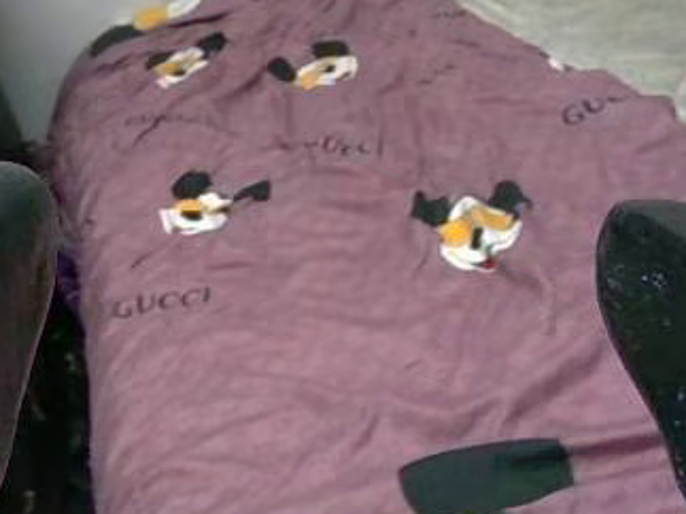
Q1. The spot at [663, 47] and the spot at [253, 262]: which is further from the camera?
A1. The spot at [663, 47].

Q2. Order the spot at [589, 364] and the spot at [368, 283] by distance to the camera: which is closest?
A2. The spot at [589, 364].

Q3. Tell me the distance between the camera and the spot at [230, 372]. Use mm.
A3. 716 millimetres.

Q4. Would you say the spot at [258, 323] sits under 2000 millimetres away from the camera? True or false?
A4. True.

